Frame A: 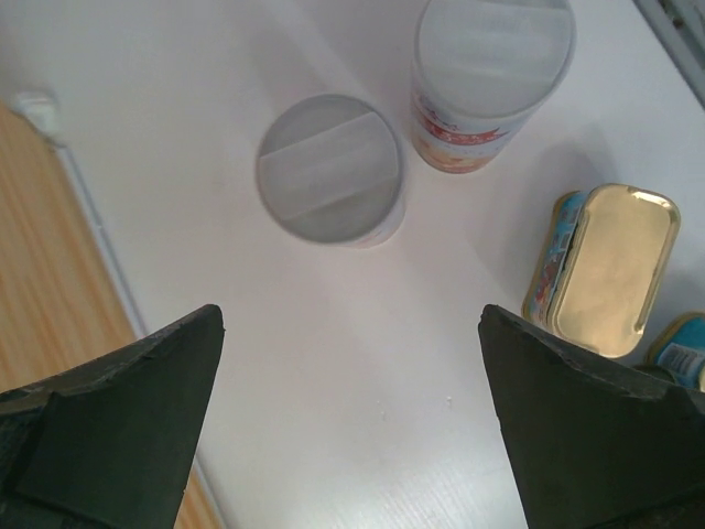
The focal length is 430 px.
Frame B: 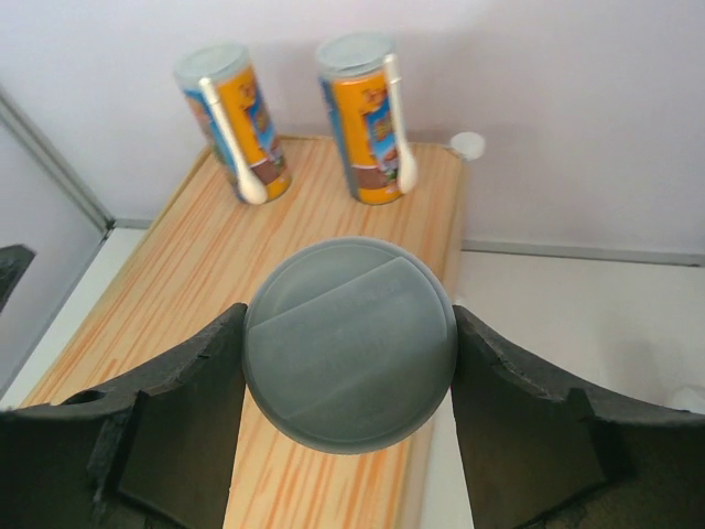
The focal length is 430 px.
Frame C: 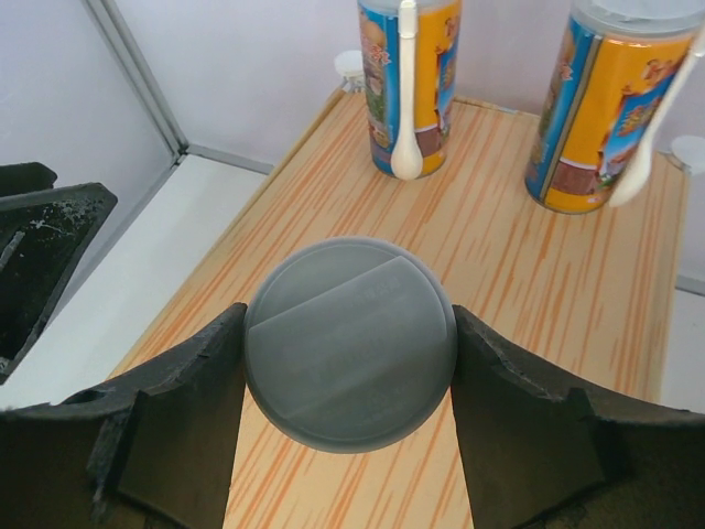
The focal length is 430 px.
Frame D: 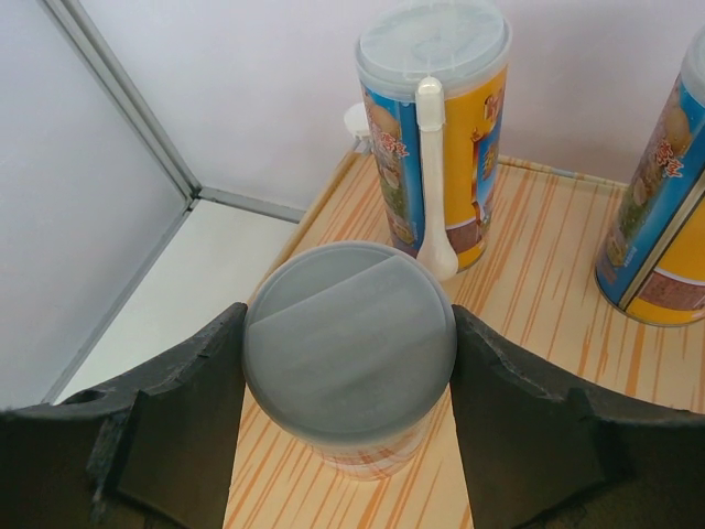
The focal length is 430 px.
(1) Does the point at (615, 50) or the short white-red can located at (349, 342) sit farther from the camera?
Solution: The point at (615, 50) is the more distant one.
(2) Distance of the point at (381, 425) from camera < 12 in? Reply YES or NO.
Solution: YES
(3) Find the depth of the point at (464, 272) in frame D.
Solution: Its depth is about 10.9 in.
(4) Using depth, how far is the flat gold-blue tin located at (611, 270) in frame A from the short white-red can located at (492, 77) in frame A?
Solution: Best guess: 5.2 in.
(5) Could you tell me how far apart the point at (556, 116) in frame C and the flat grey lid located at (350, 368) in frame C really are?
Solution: That's roughly 9.2 in.
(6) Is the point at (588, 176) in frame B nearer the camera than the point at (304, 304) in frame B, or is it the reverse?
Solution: The point at (304, 304) in frame B is the nearer one.
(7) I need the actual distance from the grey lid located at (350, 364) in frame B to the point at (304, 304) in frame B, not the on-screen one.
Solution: Somewhere around 0.9 in.
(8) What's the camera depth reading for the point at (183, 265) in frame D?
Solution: Around 27.4 in.
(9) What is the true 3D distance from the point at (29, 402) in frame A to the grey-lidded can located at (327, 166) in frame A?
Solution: roughly 5.4 in
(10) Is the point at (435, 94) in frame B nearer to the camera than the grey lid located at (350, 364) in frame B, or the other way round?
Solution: That's the grey lid located at (350, 364) in frame B.
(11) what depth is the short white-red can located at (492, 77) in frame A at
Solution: Roughly 6.9 in.
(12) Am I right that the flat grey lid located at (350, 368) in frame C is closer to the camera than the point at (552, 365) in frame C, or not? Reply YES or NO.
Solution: NO
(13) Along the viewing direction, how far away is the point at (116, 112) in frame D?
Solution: Close to 25.3 in.
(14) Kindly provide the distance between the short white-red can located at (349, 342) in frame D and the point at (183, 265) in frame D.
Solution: Around 24.9 in, point to point.
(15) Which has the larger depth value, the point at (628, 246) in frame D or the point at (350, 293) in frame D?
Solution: The point at (628, 246) in frame D is farther.
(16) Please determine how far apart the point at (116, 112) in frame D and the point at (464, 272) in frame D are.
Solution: About 24.1 in, straight-line.
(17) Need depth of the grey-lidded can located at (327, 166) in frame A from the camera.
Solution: It's about 7.2 in away.
